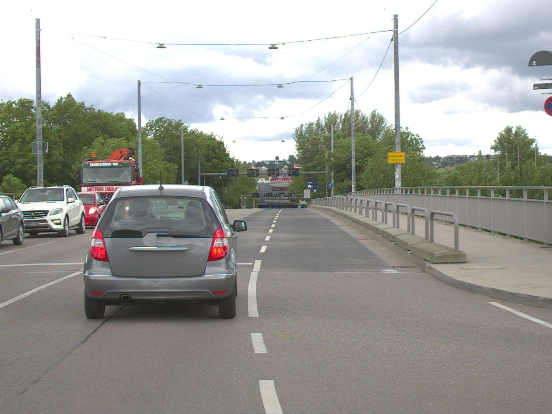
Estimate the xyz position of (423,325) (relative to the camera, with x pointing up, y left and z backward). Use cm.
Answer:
(-134, -169, -1346)

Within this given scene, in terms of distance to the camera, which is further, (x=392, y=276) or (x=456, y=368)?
(x=392, y=276)

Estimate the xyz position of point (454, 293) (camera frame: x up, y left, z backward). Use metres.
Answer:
(-1.26, -2.64, -17.42)

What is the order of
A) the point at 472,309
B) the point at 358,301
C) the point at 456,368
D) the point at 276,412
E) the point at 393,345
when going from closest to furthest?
the point at 276,412
the point at 456,368
the point at 393,345
the point at 472,309
the point at 358,301

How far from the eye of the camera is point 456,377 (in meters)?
10.0

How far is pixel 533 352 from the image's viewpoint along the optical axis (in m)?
11.5

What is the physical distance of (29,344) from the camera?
11.8 metres

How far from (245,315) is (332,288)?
4285 mm

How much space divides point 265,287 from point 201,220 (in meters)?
5.61

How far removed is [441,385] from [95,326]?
486cm

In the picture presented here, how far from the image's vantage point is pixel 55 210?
39.1 m

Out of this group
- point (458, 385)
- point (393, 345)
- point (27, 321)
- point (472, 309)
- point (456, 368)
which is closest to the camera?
point (458, 385)

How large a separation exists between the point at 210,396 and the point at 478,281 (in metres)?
9.78

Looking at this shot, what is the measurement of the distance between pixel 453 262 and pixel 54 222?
2004 cm

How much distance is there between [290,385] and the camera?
9519 mm

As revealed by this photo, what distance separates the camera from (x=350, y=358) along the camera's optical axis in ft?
36.3

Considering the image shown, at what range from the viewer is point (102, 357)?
36.2ft

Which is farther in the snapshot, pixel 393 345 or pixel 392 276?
pixel 392 276

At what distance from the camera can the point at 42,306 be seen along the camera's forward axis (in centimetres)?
1556

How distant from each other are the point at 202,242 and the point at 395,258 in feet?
44.6

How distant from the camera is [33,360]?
10.8 meters

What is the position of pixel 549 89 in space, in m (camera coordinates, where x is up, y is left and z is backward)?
(2.31, -5.42, -23.35)

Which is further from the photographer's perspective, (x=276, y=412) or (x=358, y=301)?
(x=358, y=301)
